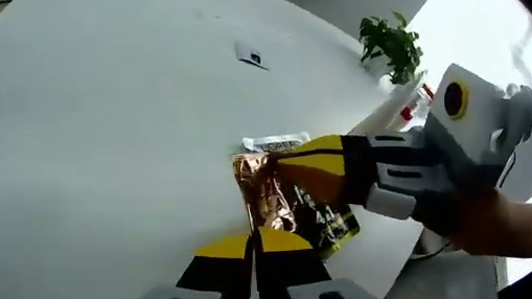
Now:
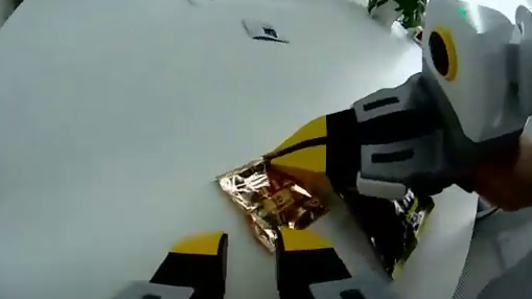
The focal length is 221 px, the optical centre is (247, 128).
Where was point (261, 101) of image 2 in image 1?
[228, 108]
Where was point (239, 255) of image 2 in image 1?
[177, 208]
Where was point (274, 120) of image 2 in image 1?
[233, 124]
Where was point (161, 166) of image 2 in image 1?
[140, 131]
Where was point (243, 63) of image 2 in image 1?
[223, 76]
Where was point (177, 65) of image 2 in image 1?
[172, 64]
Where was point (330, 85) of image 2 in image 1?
[292, 112]
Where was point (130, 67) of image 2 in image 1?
[136, 55]
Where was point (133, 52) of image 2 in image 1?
[141, 44]
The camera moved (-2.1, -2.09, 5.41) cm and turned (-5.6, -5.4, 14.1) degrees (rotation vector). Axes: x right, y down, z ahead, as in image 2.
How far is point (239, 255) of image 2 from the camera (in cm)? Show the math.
Match in image 1: (177, 208)
Lens distortion: too large to triangulate
Estimated depth ~ 12.2 cm
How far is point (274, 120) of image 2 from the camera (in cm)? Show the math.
Match in image 1: (233, 124)
Lens distortion: small
With the camera's turn undone = (233, 124) rotated by (5.6, 5.4, -14.1) degrees = (250, 104)
Parallax in x = 250 - 274 = -24 px
Pixels from centre = 250 - 247 = 3 px
Depth = (focal length * move right - pixels from centre * move ahead) / parallax = (221 * (-2.1) - 3 * 5.41) / (-24) = (-464.1 - 16.23) / (-24) = -480.33 / (-24) = 20.0 cm
